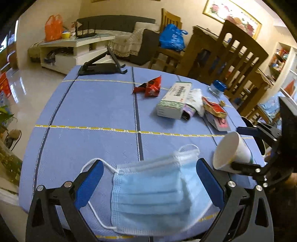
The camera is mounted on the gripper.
- Depth-wise, how much farther is the blue tablecloth @ (x=92, y=104) than the spot at (x=126, y=188)? In centimeters, please.
= 7.5
- Distance to the spot at (x=122, y=40) exceeds distance to the spot at (x=193, y=120) by how much? In centimeters, please.
= 98.1
- Give me the difference in range between the spot at (x=223, y=105) and the blue face mask @ (x=158, y=197), the first being farther. In centimeters, please.
= 23.0
- Let me know the depth of the spot at (x=182, y=59). In centimeters, please.
= 73.8
- what is distance of the spot at (x=129, y=75) to the camera
In centimeters, please.
= 30.1
- What's the distance to the spot at (x=83, y=86) from the camera position? In centimeters, please.
= 22.6
